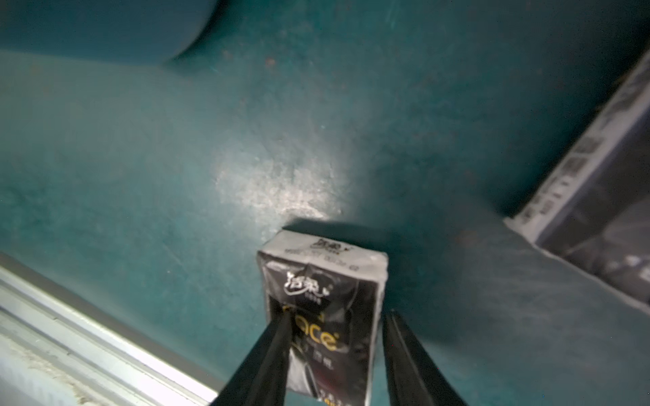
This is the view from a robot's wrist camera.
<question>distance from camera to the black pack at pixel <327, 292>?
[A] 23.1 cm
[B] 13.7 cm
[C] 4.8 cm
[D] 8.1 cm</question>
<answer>[D]</answer>
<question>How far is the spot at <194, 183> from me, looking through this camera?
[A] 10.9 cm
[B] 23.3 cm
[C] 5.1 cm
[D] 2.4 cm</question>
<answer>[A]</answer>
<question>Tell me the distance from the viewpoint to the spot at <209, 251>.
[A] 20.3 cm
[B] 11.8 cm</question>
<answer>[B]</answer>
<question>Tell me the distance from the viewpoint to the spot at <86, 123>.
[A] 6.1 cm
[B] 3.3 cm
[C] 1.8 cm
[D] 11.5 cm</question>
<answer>[D]</answer>
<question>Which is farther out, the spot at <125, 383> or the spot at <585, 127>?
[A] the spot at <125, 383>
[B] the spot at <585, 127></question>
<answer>[A]</answer>
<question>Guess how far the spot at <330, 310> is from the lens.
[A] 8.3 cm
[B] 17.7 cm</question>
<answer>[A]</answer>
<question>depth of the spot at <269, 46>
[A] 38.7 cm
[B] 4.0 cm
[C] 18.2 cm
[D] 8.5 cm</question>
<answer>[D]</answer>
